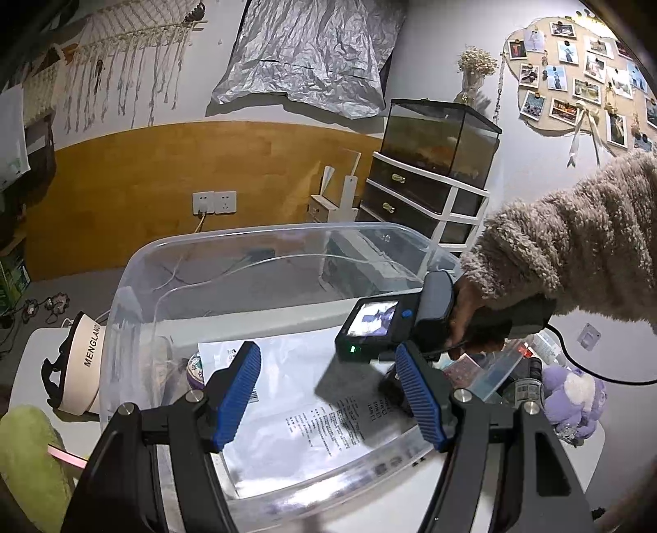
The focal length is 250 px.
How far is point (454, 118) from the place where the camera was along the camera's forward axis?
0.45 meters

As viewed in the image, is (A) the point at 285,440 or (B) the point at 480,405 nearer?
(B) the point at 480,405

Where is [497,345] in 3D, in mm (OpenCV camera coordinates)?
(157, 59, 187)

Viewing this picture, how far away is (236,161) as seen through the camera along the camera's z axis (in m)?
0.80

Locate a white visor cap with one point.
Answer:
[82,361]

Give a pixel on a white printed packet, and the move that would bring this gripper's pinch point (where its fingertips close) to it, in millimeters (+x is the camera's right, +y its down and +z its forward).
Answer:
(288, 390), offset (-46, 98, 153)

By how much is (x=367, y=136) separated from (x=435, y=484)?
1116mm

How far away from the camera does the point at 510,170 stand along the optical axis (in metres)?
0.51

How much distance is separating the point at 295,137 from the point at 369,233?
69.1 cm

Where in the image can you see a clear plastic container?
[136,287]

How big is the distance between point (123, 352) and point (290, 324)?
333 millimetres

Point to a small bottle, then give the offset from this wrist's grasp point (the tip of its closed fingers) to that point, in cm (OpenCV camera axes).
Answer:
(530,386), offset (32.6, 13.3, 14.6)

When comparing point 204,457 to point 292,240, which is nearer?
point 204,457

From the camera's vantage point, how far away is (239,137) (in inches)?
29.50

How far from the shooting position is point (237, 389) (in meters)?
0.09

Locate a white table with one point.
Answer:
(37,349)

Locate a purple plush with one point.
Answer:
(575, 394)

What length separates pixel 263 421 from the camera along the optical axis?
248 mm

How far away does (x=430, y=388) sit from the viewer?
0.08m

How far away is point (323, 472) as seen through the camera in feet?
0.76

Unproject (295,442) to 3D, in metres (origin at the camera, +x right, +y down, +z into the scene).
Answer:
(-0.035, 0.187, 0.246)

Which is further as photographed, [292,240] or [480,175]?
[480,175]

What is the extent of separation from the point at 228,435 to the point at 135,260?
20.8cm
